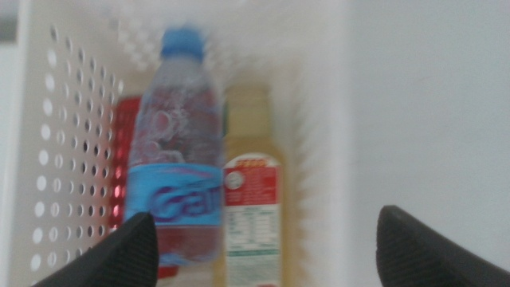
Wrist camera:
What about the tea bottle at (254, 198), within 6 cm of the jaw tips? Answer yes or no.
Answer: No.
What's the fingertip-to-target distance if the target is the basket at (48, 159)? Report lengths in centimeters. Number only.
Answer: 16.6
